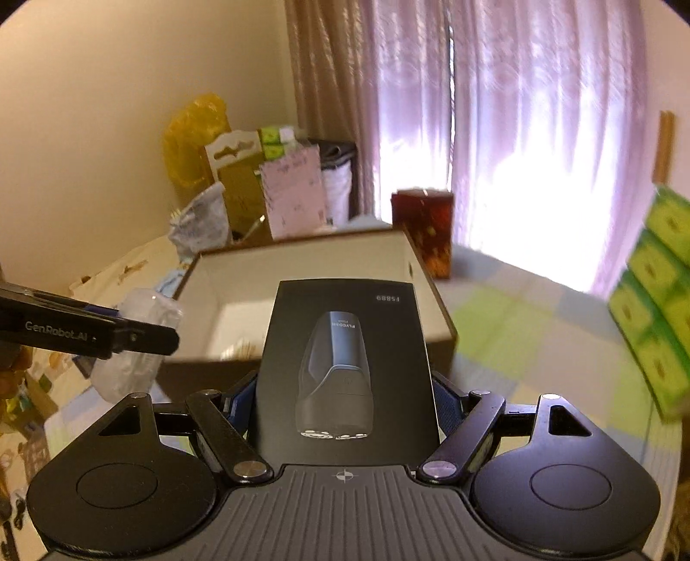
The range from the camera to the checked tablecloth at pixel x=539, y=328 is 17.6 in.
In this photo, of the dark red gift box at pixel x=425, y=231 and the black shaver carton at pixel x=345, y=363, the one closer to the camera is the black shaver carton.
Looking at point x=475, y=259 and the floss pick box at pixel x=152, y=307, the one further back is point x=475, y=259.
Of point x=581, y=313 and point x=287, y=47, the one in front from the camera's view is point x=581, y=313.
